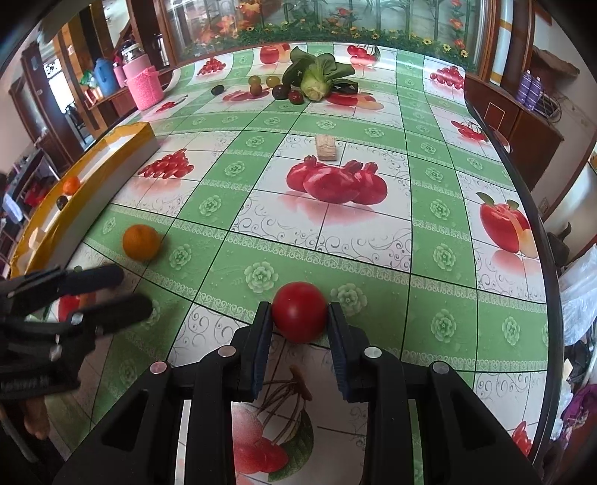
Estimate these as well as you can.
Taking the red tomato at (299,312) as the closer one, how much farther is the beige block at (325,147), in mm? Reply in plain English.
It's 83 millimeters deeper.
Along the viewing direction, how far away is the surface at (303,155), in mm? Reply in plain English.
210 millimeters or so.
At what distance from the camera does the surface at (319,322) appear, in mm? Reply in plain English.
The depth is 107 millimeters.
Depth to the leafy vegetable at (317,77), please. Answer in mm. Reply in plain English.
About 265 millimeters.
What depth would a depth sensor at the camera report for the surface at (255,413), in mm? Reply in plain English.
100 millimeters.
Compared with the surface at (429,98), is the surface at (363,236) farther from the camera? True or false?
False
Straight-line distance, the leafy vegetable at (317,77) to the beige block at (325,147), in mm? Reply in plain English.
I'd say 179 millimeters.
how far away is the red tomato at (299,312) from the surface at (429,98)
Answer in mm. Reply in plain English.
It comes to 441 millimeters.
